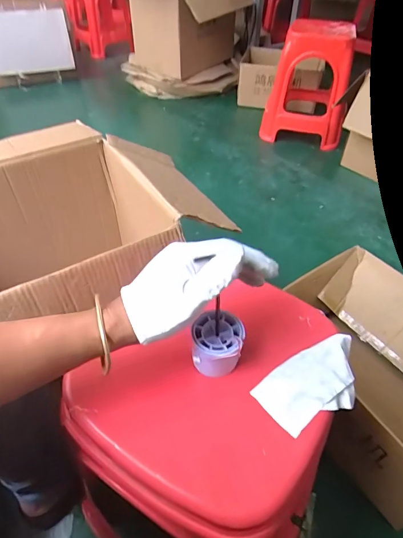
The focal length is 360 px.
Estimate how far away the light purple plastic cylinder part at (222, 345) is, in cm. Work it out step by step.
Endpoints: (214, 310), (214, 377)
Actual size: about 7.2 cm
Size in the image = 377 - 310 = 67 px
Depth = focal length * actual size / size in the image = 360 * 7.2 / 67 = 38.7 cm
